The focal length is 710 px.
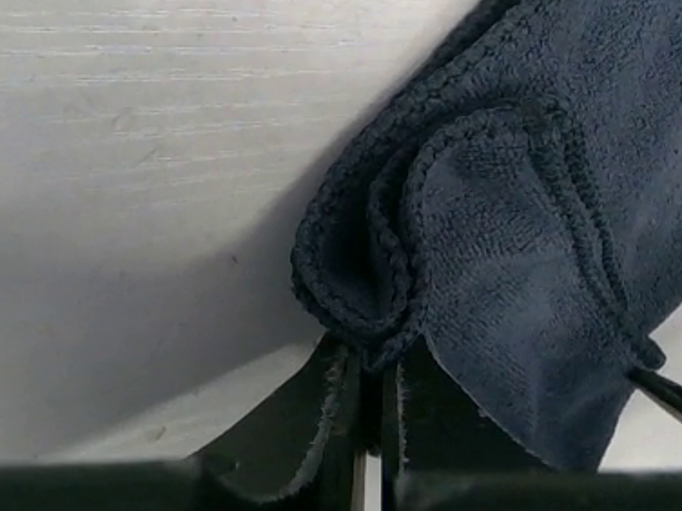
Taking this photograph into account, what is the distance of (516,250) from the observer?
0.517 ft

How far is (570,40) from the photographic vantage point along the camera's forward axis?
0.459ft

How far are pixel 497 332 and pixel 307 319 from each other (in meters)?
0.047

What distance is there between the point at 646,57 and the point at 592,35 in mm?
21

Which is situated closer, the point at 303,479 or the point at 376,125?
the point at 303,479

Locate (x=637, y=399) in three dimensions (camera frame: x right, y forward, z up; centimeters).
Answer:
(11.6, 27.0, -5.7)

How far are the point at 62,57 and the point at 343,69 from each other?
0.046 m

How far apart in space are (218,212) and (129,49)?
33 millimetres

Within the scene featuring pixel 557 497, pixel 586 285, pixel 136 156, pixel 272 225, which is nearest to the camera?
pixel 557 497

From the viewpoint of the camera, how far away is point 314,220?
133 millimetres

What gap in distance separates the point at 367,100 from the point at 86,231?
53mm

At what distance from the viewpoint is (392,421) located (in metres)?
0.089

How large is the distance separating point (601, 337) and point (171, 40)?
0.463 ft

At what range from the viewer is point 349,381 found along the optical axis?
0.104m

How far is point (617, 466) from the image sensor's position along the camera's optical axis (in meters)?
0.297

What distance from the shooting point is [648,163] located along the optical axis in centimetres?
17.4

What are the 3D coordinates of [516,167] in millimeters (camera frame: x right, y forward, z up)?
(37, 146, 19)

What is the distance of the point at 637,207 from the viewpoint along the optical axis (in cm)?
18.1

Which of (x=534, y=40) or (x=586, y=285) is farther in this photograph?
(x=586, y=285)

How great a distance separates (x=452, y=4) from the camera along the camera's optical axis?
12.8cm

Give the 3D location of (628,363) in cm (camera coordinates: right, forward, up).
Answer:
(8.4, 20.0, -3.2)

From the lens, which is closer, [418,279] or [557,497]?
[557,497]

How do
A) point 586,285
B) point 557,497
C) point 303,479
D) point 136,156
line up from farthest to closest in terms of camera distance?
1. point 586,285
2. point 136,156
3. point 303,479
4. point 557,497
